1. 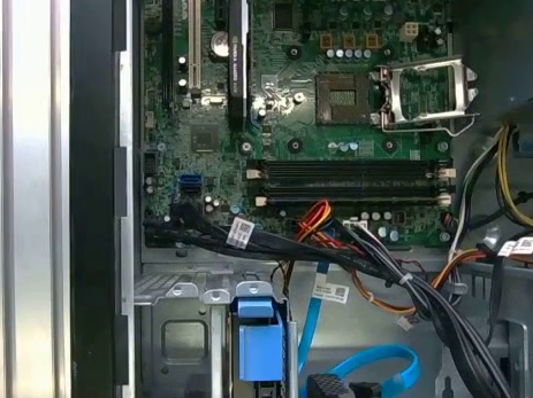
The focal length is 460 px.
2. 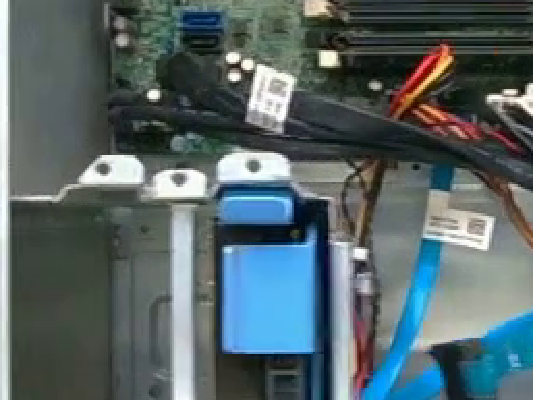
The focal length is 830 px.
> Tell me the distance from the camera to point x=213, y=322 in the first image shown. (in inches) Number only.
8.5
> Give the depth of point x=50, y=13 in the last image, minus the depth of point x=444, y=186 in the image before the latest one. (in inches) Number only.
-3.5
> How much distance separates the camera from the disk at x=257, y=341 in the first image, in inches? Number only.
8.5
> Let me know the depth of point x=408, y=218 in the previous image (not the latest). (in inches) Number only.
14.7
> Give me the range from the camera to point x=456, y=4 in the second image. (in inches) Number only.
12.8
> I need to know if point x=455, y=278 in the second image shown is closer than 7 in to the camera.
No
